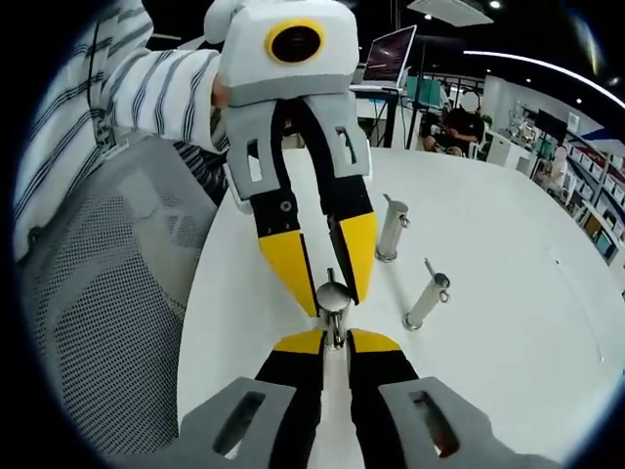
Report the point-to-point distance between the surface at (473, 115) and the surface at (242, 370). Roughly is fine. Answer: 2744 millimetres
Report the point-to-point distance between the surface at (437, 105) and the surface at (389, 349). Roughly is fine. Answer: 1941 millimetres
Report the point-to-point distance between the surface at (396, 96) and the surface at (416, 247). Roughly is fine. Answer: 518 millimetres
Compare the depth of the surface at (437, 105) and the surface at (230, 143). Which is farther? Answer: The surface at (437, 105)
